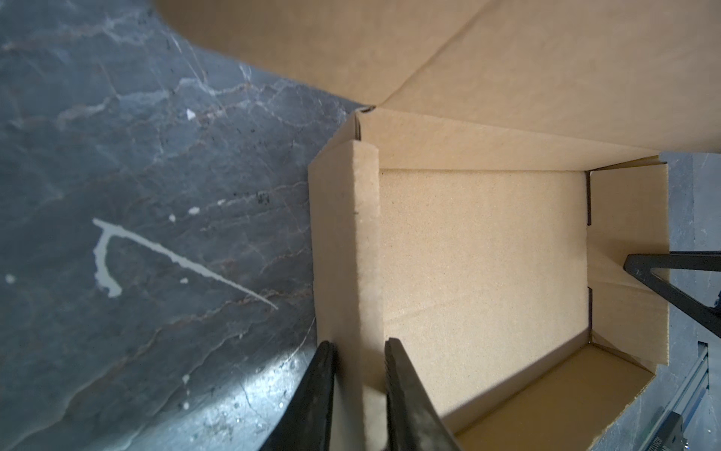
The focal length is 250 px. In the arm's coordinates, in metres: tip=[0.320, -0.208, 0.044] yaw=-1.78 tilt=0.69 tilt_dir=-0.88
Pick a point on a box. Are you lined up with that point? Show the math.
Box: at (480, 273)
Spot straight below the gripper: (357, 360)
Offset right in the image ≈ 0.106 m
Offset up in the image ≈ 0.017 m
Image right, in the arm's axes = (cos(yaw), sin(yaw)) = (cos(-1.78), sin(-1.78)) = (-0.208, -0.978)
Image up, in the arm's axes = (-sin(yaw), cos(yaw)) = (0.978, -0.208)
Move = offset right × image right + offset up × image up = 0.106 × (-0.208, -0.978) + 0.017 × (0.978, -0.208) = (-0.005, -0.107) m
Goal = tip + move = (0.320, -0.208) + (-0.005, -0.107) = (0.315, -0.315) m
Distance to move = √((-0.005)² + (-0.107)²) = 0.107 m
Lined up (within 0.02 m)? 0.107 ≥ 0.02, so no
